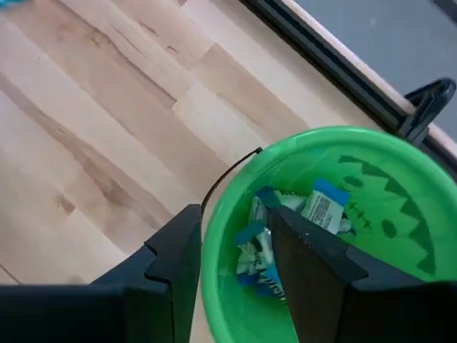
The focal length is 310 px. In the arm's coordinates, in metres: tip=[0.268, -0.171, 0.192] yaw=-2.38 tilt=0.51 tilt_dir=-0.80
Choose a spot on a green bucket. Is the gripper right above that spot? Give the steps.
Green bucket: pixel (409, 212)
Going straight down, the gripper lands at: (234, 220)
Offset right in the image ≈ 0.125 m
Offset up in the image ≈ 0.005 m
Image right, in the arm's axes = (cos(yaw), sin(yaw)) = (cos(-2.38), sin(-2.38)) = (-0.724, -0.690)
Image up, in the arm's axes = (-sin(yaw), cos(yaw)) = (0.690, -0.724)
Move = offset right × image right + offset up × image up = 0.125 × (-0.724, -0.690) + 0.005 × (0.690, -0.724) = (-0.087, -0.090) m
New position = tip + move = (0.268, -0.171) + (-0.087, -0.090) = (0.181, -0.261) m
Distance to move = √((-0.087)² + (-0.090)²) = 0.125 m
Lined up (within 0.02 m)? 0.125 ≥ 0.02, so no
